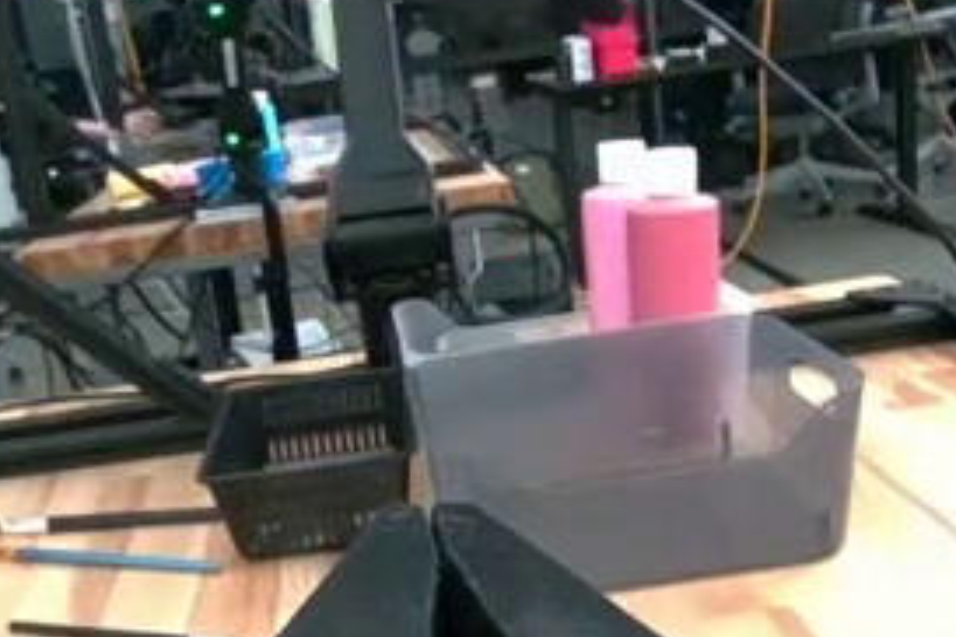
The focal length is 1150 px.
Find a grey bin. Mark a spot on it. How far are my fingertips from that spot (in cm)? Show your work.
Where the fingertips would meet: at (457, 577), depth ≈ 10.9 cm
Grey bin: at (628, 435), depth ≈ 61.8 cm
Forward = object depth − fingertip depth = 61.8 − 10.9 = 50.9 cm
Right of the fingertips ≈ 14.1 cm
Down from the fingertips ≈ 1.0 cm
Total distance = √(forward² + right² + down²) = √(50.9² + 14.1² + 1.0²) = 52.8 cm
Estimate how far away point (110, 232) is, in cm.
187.7
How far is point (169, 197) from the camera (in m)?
1.974
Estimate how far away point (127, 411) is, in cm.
81.4
